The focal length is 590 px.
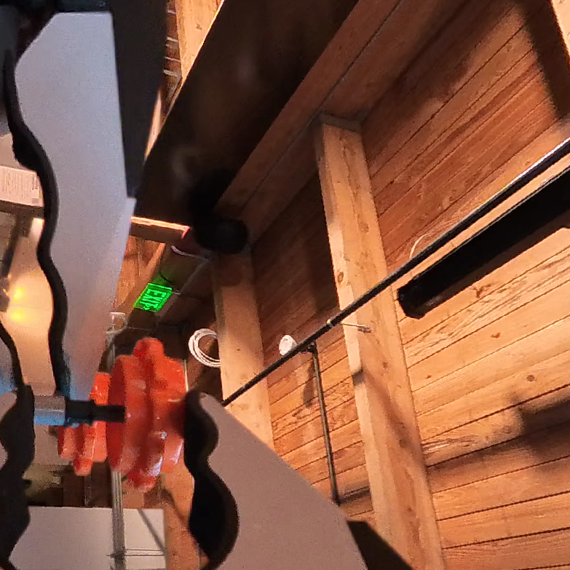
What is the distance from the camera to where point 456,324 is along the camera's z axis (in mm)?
3041

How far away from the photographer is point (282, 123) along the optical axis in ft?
12.606

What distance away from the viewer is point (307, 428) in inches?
148.54

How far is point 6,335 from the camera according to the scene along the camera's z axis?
0.144m

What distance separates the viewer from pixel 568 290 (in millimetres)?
2661
